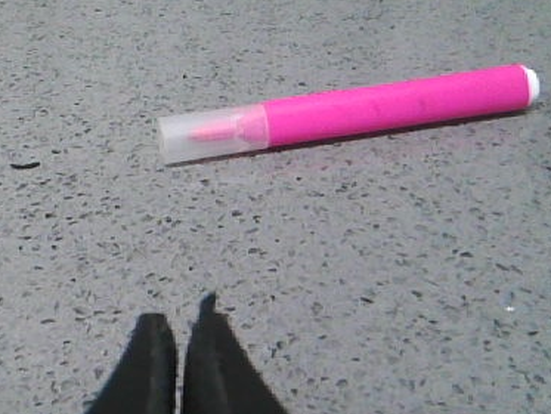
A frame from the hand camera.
Distance from the fingertips to the whole pen: 141mm.
